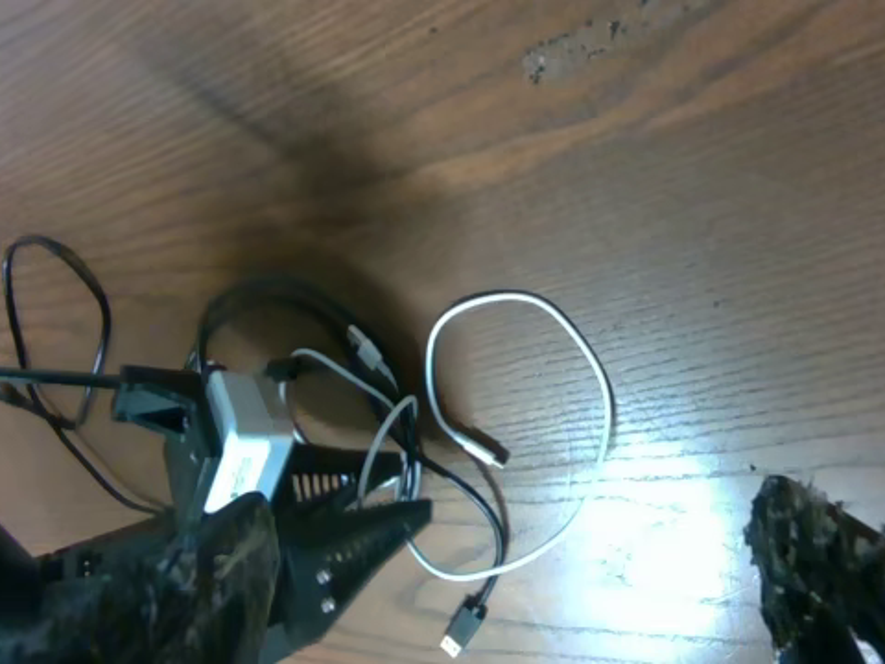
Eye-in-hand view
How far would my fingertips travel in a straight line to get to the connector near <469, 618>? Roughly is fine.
291 mm.
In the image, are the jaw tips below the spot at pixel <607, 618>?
No.
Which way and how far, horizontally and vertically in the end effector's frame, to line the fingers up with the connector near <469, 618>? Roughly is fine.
18 mm to the left / 230 mm down.
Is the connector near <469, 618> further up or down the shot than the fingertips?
Down.
